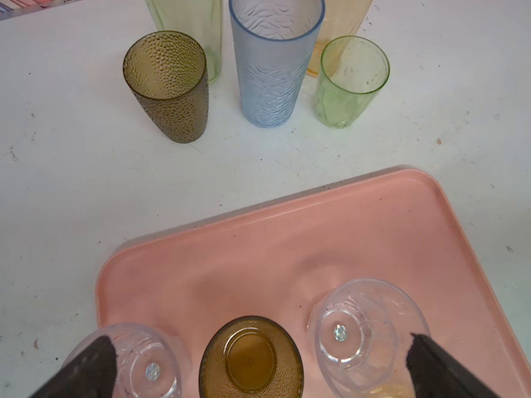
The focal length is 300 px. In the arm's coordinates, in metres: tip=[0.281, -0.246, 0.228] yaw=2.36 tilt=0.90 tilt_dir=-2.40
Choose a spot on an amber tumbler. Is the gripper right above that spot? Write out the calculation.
Amber tumbler: at (164, 60)
Where the gripper would land: (244, 340)
Offset right in the picture ≈ -0.092 m
Offset up in the picture ≈ 0.254 m
Picture right, in the arm's axes = (cos(yaw), sin(yaw)) = (cos(2.36), sin(2.36)) = (-0.710, 0.704)
Picture up, in the arm's axes = (-sin(yaw), cos(yaw)) = (-0.704, -0.710)
Move = offset right · picture right + offset up · picture up = -0.092 · (-0.710, 0.704) + 0.254 · (-0.704, -0.710) = (-0.113, -0.245) m
New position = tip + move = (0.281, -0.246) + (-0.113, -0.245) = (0.168, -0.491) m
Distance to move = √((-0.113)² + (-0.245)²) = 0.270 m
Lined up (within 0.02 m)? 0.270 ≥ 0.02, so no
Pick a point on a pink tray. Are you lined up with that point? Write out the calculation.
Pink tray: at (260, 262)
Where the gripper would land: (244, 340)
Offset right in the picture ≈ 0.015 m
Offset up in the picture ≈ 0.069 m
Picture right, in the arm's axes = (cos(yaw), sin(yaw)) = (cos(2.36), sin(2.36)) = (-0.710, 0.704)
Picture up, in the arm's axes = (-sin(yaw), cos(yaw)) = (-0.704, -0.710)
Move = offset right · picture right + offset up · picture up = 0.015 · (-0.710, 0.704) + 0.069 · (-0.704, -0.710) = (-0.059, -0.038) m
New position = tip + move = (0.281, -0.246) + (-0.059, -0.038) = (0.222, -0.284) m
Distance to move = √((-0.059)² + (-0.038)²) = 0.070 m
Lined up (within 0.02 m)? 0.070 ≥ 0.02, so no
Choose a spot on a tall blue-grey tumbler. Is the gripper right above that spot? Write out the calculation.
Tall blue-grey tumbler: at (275, 1)
Where the gripper would land: (244, 340)
Offset right in the picture ≈ 0.022 m
Offset up in the picture ≈ 0.281 m
Picture right, in the arm's axes = (cos(yaw), sin(yaw)) = (cos(2.36), sin(2.36)) = (-0.710, 0.704)
Picture up, in the arm's axes = (-sin(yaw), cos(yaw)) = (-0.704, -0.710)
Move = offset right · picture right + offset up · picture up = 0.022 · (-0.710, 0.704) + 0.281 · (-0.704, -0.710) = (-0.213, -0.184) m
New position = tip + move = (0.281, -0.246) + (-0.213, -0.184) = (0.068, -0.430) m
Distance to move = √((-0.213)² + (-0.184)²) = 0.281 m
Lined up (within 0.02 m)? 0.281 ≥ 0.02, so no
